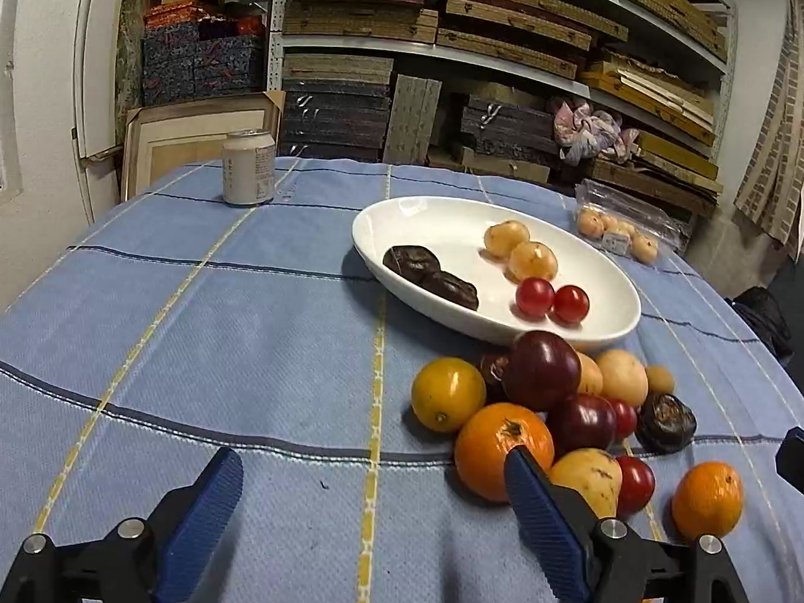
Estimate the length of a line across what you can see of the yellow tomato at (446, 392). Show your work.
Physical span ≈ 3.8 cm
Opposite edges: (418, 419), (474, 367)
Span in the image = √((474 − 418)² + (419 − 367)²) = 76 px
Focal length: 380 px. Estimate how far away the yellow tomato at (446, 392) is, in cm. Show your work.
Distance from the camera = focal length × physical span / span in the image = 380 × 3.8 / 76 = 19.0 cm
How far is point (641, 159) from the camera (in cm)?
105.5
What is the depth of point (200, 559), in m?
0.077
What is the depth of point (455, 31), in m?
0.936
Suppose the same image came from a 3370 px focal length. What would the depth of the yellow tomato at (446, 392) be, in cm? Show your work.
Distance from the camera = focal length × physical span / span in the image = 3370 × 3.8 / 76 = 168.5 cm
